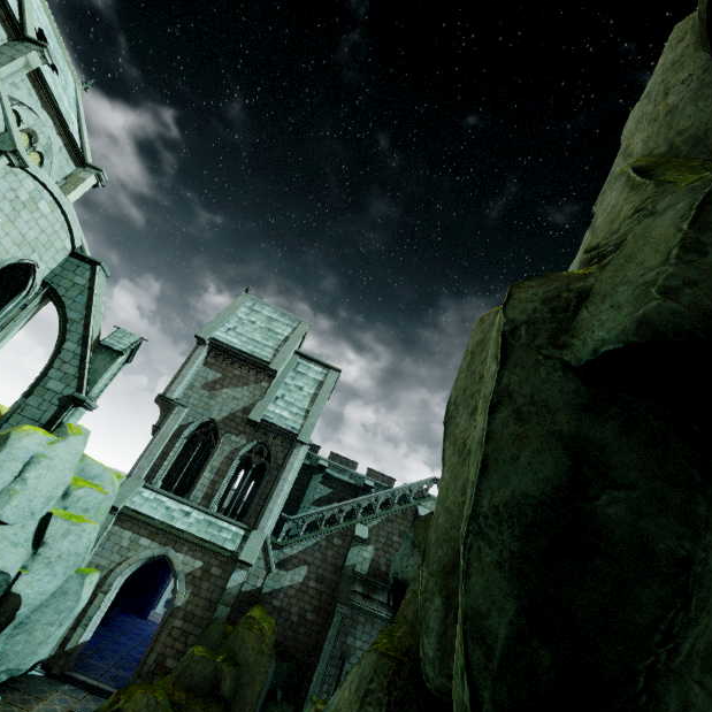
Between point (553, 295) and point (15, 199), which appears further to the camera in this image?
point (15, 199)

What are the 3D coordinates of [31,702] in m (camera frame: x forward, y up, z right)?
(12.93, -12.13, -11.35)

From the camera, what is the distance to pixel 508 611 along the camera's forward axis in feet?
9.36

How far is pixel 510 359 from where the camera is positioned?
3.99m

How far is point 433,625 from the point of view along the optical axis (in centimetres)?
426

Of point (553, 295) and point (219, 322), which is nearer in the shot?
point (553, 295)

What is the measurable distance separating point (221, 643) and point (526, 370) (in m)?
17.6

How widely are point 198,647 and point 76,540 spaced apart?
615 cm

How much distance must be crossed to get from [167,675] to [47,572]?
19.2ft

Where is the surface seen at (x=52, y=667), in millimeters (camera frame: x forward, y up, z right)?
(14987, -12666, -12315)

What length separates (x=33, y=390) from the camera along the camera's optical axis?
14941mm

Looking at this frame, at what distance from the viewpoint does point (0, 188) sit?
45.0ft

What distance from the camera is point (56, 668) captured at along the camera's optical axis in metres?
15.0

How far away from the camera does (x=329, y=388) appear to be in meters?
25.0

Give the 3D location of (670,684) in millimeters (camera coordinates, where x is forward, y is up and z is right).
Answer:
(2345, -2134, 2038)

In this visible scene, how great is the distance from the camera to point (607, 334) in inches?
128

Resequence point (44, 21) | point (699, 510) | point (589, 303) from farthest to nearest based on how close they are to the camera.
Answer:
1. point (44, 21)
2. point (589, 303)
3. point (699, 510)

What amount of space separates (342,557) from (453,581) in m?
18.2

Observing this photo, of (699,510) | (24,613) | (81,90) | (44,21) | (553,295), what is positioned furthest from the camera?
(81,90)

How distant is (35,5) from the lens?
725 inches

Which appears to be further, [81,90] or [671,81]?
[81,90]

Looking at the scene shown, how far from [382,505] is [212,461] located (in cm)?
1117

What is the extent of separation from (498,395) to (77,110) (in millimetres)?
29160
